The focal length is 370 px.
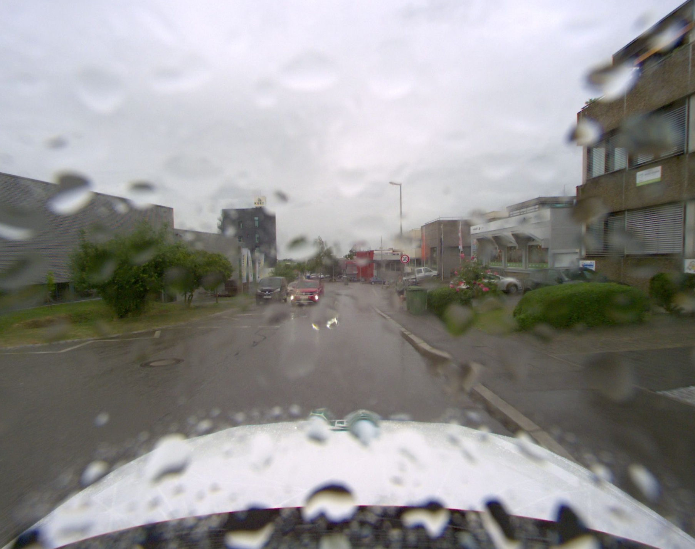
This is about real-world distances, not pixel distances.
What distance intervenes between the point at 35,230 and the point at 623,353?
101ft

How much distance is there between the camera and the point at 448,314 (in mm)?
13215

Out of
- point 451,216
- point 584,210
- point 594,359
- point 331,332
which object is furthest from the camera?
point 451,216

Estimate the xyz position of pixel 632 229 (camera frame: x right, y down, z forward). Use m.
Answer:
(10.70, -1.65, 14.36)

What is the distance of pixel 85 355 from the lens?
790 cm

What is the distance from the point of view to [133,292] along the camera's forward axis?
13822mm

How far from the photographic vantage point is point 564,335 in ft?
26.9

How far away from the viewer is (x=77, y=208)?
27.1 m

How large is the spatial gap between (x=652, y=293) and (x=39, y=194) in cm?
3236

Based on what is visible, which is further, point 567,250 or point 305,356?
point 567,250

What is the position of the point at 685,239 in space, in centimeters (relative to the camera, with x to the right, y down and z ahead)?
(1085, -108, 1228)

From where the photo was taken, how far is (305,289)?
2312cm

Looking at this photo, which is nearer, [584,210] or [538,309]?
[538,309]

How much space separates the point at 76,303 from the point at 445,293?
24514mm

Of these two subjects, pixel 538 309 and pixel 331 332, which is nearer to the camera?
pixel 538 309

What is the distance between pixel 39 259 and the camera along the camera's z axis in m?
24.1

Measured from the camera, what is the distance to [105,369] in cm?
656

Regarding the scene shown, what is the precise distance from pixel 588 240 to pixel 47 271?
104 feet

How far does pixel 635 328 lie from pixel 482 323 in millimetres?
3308

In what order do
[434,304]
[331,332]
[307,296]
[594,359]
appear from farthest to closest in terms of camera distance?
[307,296]
[434,304]
[331,332]
[594,359]

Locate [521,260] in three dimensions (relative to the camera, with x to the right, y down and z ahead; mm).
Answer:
(14981, -1203, 32710)

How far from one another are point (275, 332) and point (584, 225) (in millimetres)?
14700

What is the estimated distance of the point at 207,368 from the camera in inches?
261
